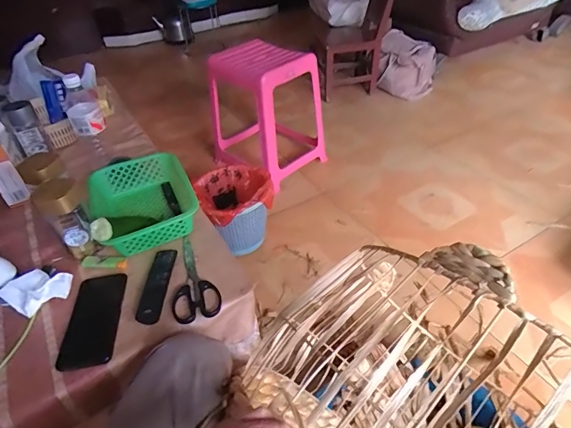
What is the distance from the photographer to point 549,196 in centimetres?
139.7

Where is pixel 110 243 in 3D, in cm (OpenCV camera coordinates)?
(-29.0, 4.8, 63.9)

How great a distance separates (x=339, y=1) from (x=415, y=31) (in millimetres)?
424

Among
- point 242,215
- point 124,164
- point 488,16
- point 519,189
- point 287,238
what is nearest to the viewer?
point 124,164

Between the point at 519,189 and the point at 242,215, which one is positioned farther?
the point at 519,189

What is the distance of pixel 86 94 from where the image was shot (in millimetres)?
1098

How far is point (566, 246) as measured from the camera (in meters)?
1.234

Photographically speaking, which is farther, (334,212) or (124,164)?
(334,212)

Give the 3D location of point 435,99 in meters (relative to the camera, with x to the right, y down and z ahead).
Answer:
(0.769, -0.587, 1.978)

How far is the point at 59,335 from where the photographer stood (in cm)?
58.5

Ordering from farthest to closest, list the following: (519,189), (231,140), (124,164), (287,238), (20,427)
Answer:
1. (231,140)
2. (519,189)
3. (287,238)
4. (124,164)
5. (20,427)

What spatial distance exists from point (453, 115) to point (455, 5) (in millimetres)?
550

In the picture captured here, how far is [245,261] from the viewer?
1.243m

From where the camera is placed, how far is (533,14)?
7.327 ft

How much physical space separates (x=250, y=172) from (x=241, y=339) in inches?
27.68

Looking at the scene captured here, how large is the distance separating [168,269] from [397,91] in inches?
67.07

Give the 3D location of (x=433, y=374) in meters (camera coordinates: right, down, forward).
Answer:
(0.308, 0.333, 0.801)

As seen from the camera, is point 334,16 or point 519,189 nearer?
point 519,189

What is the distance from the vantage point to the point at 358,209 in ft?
4.611

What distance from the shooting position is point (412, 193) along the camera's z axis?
56.42 inches

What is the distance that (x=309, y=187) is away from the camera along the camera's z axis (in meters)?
1.478

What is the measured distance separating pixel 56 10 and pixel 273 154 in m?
1.917

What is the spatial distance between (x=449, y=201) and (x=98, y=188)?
3.754 ft
